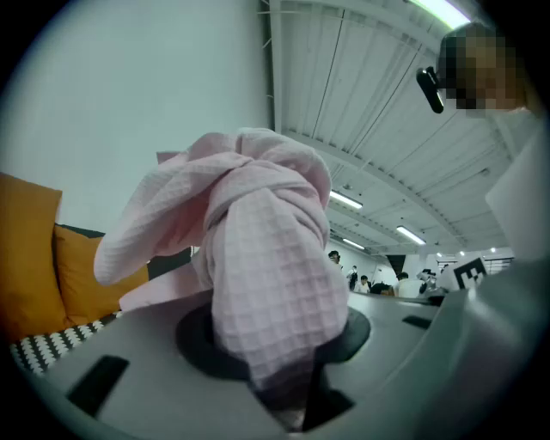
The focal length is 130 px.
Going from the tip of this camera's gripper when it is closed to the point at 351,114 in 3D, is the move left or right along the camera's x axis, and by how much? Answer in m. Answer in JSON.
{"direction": "right", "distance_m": 0.887}

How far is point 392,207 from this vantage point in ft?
6.911

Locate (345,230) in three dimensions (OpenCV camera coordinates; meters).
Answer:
(2.502, 0.319, 4.171)

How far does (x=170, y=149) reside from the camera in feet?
1.957

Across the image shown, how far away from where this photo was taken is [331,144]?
1.643 metres

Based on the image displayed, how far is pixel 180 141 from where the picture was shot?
24.61 inches

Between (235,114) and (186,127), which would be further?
(235,114)

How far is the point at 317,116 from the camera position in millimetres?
1327

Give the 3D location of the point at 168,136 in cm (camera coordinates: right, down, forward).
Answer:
(-59.6, -48.3, 53.5)

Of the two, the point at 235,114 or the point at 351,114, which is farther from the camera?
the point at 351,114

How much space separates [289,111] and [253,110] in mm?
595

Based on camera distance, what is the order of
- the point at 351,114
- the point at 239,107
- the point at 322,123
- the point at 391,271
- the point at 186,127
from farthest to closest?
the point at 391,271 > the point at 322,123 > the point at 351,114 > the point at 239,107 > the point at 186,127

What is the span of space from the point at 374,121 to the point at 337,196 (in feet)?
4.581

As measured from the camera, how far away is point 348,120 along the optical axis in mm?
1197

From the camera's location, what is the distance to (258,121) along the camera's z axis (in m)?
1.291

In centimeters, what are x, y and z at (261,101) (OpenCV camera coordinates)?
(-13.1, -131.9, 113.0)

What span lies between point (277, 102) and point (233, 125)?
2.337 feet

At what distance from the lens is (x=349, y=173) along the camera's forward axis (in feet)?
6.443

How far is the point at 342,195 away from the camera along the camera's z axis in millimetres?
2194

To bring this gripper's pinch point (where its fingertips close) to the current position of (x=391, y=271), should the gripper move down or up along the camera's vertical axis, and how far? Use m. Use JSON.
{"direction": "down", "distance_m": 1.961}

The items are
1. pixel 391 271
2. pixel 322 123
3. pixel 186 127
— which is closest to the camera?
pixel 186 127

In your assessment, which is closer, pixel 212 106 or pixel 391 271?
pixel 212 106

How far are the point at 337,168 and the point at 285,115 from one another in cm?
120.0

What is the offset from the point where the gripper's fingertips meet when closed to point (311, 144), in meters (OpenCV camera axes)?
(0.518, -1.122, 1.509)

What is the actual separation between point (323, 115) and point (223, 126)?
1214 millimetres

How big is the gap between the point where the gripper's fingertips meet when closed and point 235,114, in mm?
1321

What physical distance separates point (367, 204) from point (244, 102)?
2.846 meters
